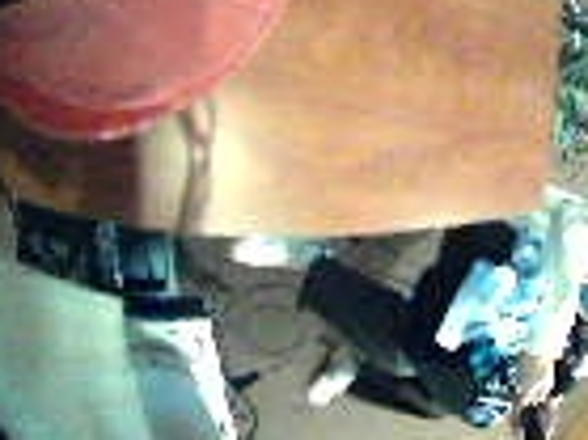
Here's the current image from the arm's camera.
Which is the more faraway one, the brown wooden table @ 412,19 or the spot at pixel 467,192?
The spot at pixel 467,192.
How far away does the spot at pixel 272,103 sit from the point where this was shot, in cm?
25.9 centimeters.
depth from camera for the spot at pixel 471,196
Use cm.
35.9 centimeters.
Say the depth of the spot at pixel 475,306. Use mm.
491 millimeters.
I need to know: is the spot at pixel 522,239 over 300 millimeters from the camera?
Yes.
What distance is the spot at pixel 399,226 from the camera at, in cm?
33.5 centimeters.
